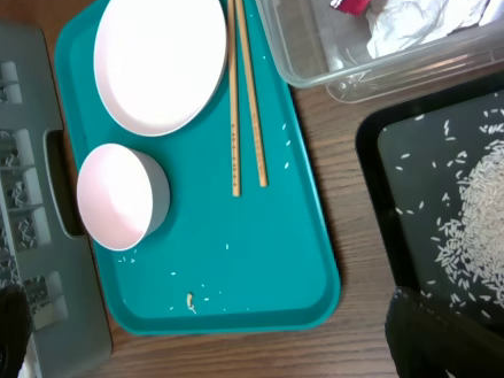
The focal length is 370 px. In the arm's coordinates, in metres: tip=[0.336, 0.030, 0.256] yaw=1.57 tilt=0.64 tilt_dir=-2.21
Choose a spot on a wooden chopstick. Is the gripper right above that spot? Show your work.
Wooden chopstick: pixel (241, 15)
Where the gripper would land: (366, 194)
Gap right in the image ~ -0.118 m
Gap up in the image ~ 0.171 m
Image right, in the arm's axes = (cos(yaw), sin(yaw)) = (cos(1.57), sin(1.57)) = (0.001, 1.000)
Image up, in the arm's axes = (-sin(yaw), cos(yaw)) = (-1.000, 0.001)
Move = gap right * image right + gap up * image up = -0.118 * (0.001, 1.000) + 0.171 * (-1.000, 0.001) = (-0.171, -0.118) m
New position = tip + move = (0.336, 0.030) + (-0.171, -0.118) = (0.165, -0.088) m
Distance to move = sqrt((-0.171)**2 + (-0.118)**2) = 0.208 m
Lined up (within 0.02 m)? 0.208 >= 0.02, so no
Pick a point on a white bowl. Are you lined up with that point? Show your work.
White bowl: pixel (122, 178)
Where the gripper would land: (366, 194)
Gap right in the image ~ -0.279 m
Gap up in the image ~ 0.001 m
Image right, in the arm's axes = (cos(yaw), sin(yaw)) = (cos(1.57), sin(1.57)) = (0.001, 1.000)
Image up, in the arm's axes = (-sin(yaw), cos(yaw)) = (-1.000, 0.001)
Move = gap right * image right + gap up * image up = -0.279 * (0.001, 1.000) + 0.001 * (-1.000, 0.001) = (-0.001, -0.279) m
New position = tip + move = (0.336, 0.030) + (-0.001, -0.279) = (0.335, -0.249) m
Distance to move = sqrt((-0.001)**2 + (-0.279)**2) = 0.279 m
Lined up (within 0.02 m)? 0.279 >= 0.02, so no
